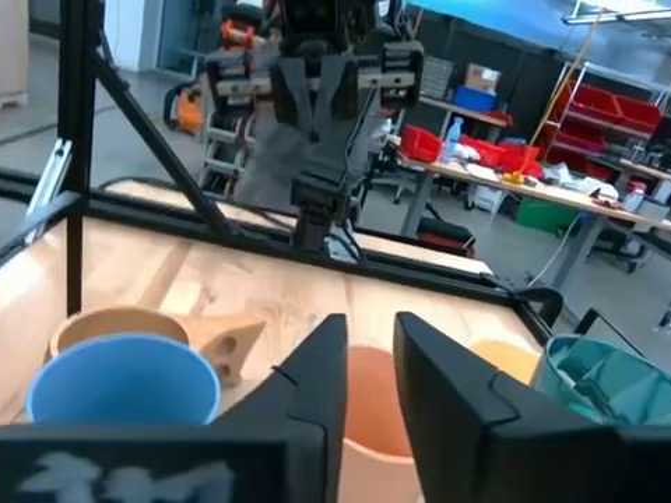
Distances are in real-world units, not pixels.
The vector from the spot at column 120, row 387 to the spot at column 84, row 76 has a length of 49.1 centimeters.
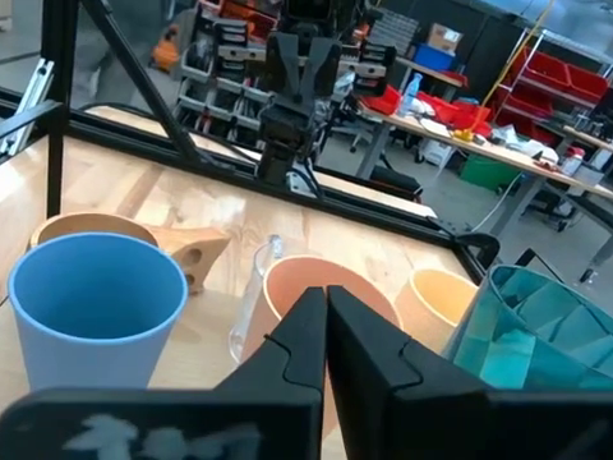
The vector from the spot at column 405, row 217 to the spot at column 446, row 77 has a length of 338.8 centimeters.
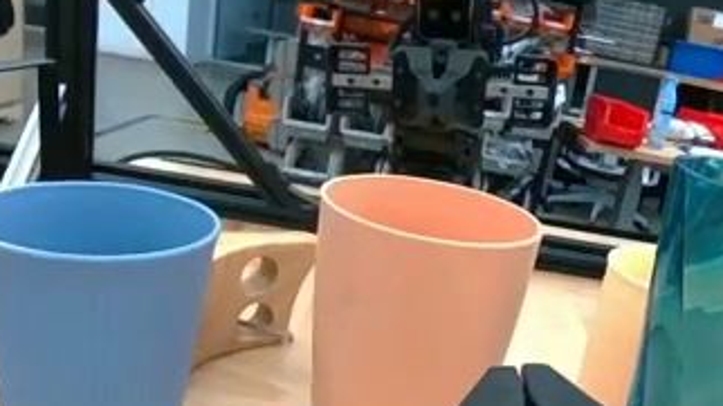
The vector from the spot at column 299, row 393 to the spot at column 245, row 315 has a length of 6.5 centimeters.
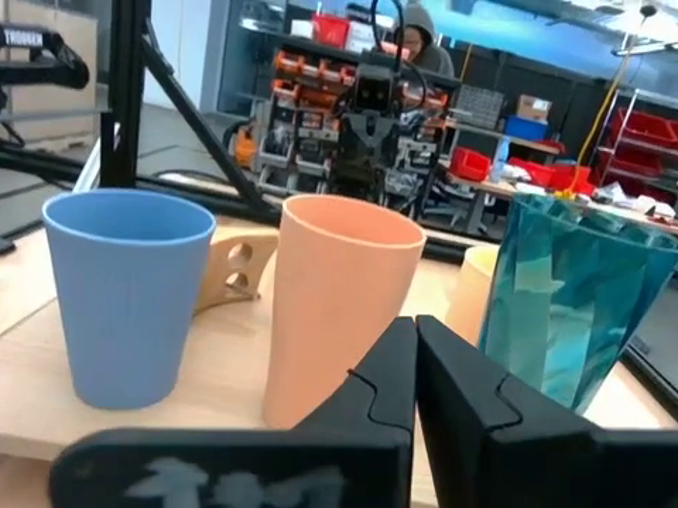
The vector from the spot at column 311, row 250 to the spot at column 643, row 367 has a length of 47.2 centimeters.
